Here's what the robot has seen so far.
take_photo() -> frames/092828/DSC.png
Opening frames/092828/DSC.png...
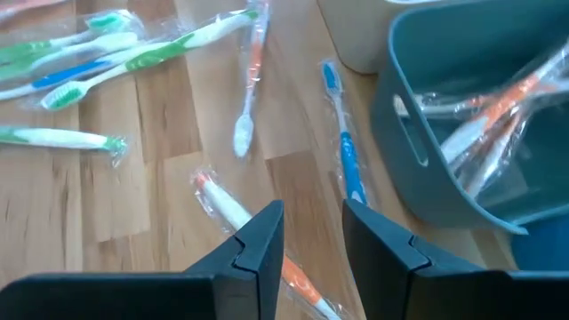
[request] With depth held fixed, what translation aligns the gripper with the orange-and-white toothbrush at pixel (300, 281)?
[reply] In the wrist camera view, aligning the jaws with the orange-and-white toothbrush at pixel (300, 281) takes a move of 4 mm left and 84 mm down.
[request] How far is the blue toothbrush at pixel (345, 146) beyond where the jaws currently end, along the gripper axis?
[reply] Only counting the approach direction, the blue toothbrush at pixel (345, 146) is forward of the fingertip plane by 119 mm.
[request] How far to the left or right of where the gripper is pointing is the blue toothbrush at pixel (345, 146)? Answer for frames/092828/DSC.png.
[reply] The lateral offset of the blue toothbrush at pixel (345, 146) from the gripper fingertips is 32 mm right.
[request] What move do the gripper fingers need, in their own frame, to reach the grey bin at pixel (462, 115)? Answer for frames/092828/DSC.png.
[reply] Reaching the grey bin at pixel (462, 115) means the fingers travel 123 mm right, 10 mm up and 126 mm forward.
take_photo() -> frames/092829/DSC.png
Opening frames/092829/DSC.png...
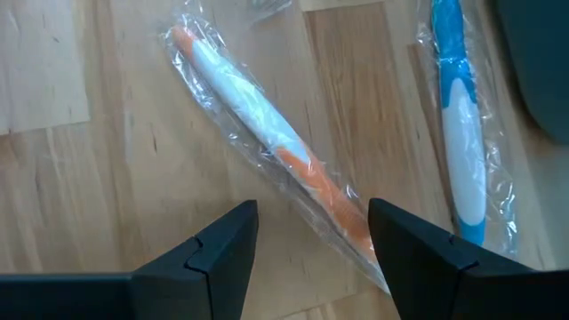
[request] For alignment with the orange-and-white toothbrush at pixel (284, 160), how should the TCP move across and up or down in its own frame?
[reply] To face the orange-and-white toothbrush at pixel (284, 160) head-on, the hand should translate 12 mm left and 20 mm up.
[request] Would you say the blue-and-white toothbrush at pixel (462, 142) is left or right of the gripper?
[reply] The blue-and-white toothbrush at pixel (462, 142) is positioned to the gripper's right.
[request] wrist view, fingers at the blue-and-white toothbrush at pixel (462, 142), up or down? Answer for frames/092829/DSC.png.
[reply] In the camera picture, the vertical way to aim at the blue-and-white toothbrush at pixel (462, 142) is up.
